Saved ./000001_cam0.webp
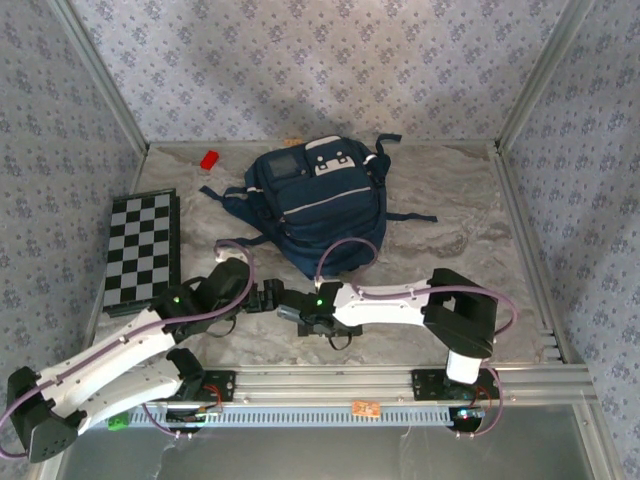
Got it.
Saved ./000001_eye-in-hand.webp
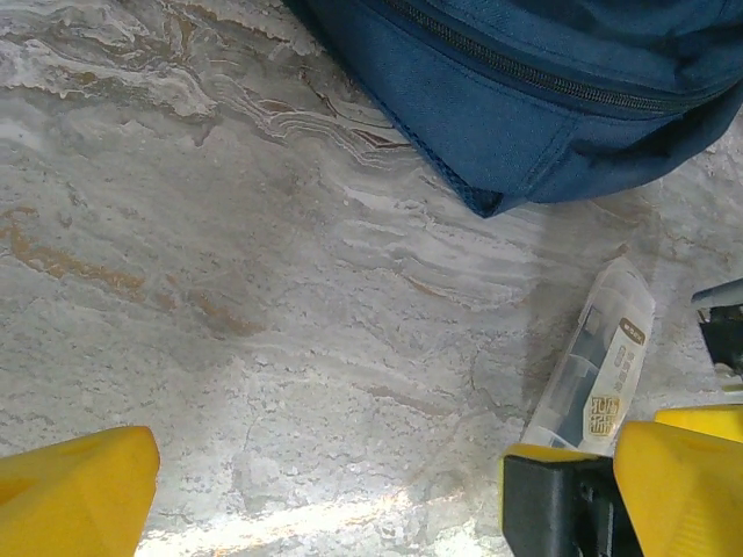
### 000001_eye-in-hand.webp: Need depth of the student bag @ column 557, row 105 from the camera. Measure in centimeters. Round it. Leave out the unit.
19

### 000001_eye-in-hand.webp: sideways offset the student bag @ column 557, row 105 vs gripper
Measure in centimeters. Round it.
7 to the right

